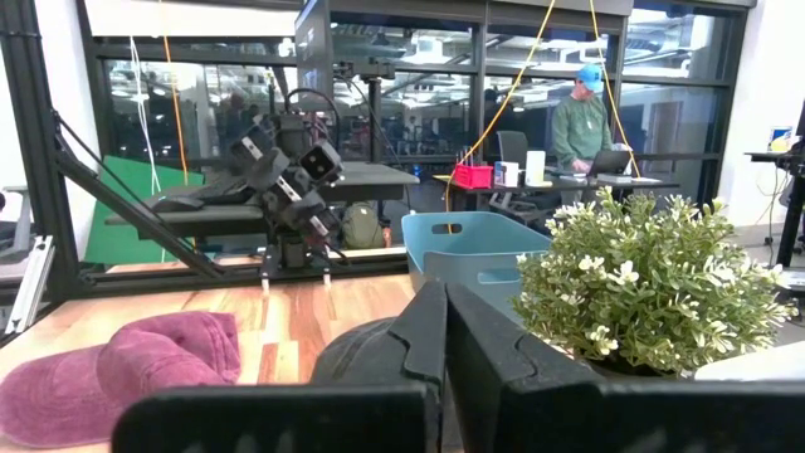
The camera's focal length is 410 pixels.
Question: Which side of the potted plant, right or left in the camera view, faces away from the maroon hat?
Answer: right

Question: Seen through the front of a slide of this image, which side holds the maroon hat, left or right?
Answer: left

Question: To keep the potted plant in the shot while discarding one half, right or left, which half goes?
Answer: left

